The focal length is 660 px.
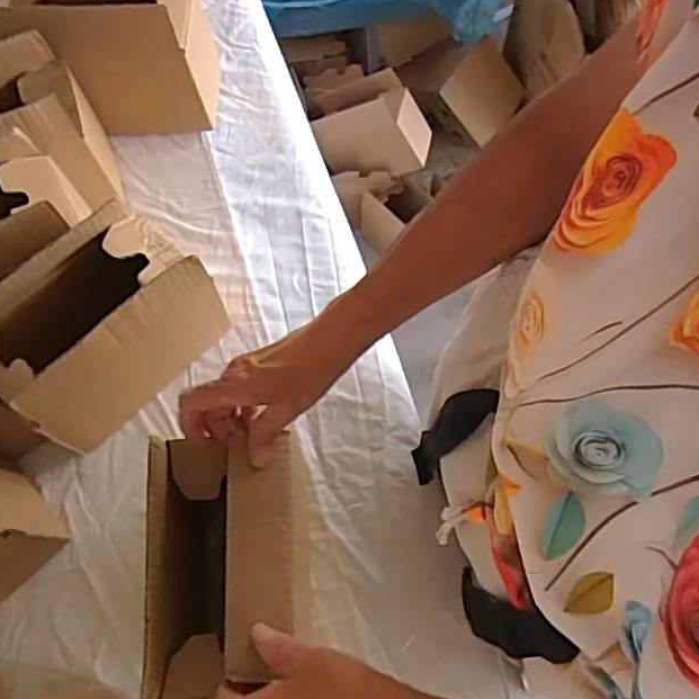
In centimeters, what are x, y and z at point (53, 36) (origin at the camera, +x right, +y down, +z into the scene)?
(-27.8, -29.9, 64.2)

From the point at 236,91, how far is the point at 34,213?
0.346 meters

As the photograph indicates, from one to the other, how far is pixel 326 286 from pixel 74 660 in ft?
1.339

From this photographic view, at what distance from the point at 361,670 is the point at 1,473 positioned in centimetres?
35.3

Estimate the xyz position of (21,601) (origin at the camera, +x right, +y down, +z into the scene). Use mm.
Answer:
(-283, 219, 606)

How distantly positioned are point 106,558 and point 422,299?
0.380m

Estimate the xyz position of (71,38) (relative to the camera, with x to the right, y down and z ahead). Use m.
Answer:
(-0.262, -0.298, 0.643)

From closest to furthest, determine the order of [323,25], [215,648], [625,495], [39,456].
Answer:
[625,495] → [215,648] → [39,456] → [323,25]

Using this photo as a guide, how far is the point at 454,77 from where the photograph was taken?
144.3 centimetres

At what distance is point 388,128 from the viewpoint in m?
1.258

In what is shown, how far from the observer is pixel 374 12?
4.753 ft

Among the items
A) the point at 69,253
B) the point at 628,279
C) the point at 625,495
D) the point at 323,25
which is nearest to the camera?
the point at 628,279

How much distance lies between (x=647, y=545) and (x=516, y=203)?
220 millimetres

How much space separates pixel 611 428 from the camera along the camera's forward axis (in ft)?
0.767

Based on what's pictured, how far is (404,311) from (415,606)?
0.960ft

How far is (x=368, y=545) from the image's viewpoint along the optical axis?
1.982 ft

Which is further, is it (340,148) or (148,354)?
(340,148)

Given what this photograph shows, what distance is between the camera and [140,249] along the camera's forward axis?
56.7 cm

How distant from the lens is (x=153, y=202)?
743 mm

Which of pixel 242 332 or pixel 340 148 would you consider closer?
pixel 242 332

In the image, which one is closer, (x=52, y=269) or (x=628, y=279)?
(x=628, y=279)

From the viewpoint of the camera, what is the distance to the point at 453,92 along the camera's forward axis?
146.5cm

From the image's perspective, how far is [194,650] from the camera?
1.613 ft
